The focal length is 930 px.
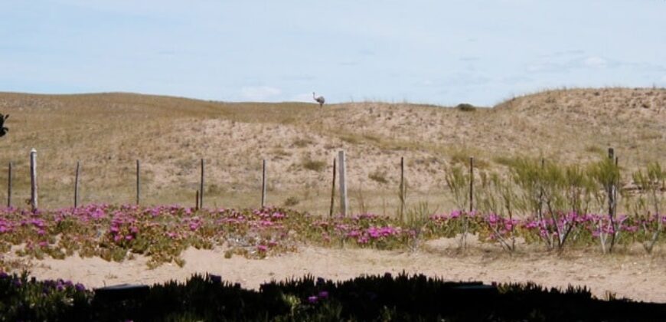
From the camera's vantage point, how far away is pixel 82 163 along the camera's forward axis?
132 ft

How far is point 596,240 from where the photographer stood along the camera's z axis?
16.1 meters

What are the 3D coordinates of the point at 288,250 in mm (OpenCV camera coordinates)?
(-765, 1523, 15953)

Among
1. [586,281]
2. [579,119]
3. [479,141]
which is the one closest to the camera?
[586,281]

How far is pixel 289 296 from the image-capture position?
22.7 feet

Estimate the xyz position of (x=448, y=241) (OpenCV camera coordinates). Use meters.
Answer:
(2.13, 1.48, 17.14)

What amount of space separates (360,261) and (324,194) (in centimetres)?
1951

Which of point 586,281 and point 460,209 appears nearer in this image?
point 586,281

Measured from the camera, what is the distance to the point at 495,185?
16.3 m

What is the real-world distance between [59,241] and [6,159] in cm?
2725

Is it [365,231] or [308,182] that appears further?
[308,182]

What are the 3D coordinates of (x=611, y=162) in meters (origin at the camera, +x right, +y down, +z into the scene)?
(4.66, 0.03, 15.63)

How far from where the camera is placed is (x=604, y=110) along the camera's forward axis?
61625 millimetres

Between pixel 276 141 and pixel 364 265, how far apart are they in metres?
29.3

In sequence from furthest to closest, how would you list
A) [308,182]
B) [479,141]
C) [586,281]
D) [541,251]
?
[479,141] → [308,182] → [541,251] → [586,281]

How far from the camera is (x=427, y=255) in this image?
51.8 feet

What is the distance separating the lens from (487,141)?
50062 millimetres

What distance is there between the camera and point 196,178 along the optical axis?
37531 mm

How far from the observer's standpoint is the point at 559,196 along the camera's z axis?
15.6 m

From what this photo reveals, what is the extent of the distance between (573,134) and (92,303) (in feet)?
168

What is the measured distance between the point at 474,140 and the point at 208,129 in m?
14.2

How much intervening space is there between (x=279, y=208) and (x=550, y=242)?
7618 mm

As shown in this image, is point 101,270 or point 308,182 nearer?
point 101,270
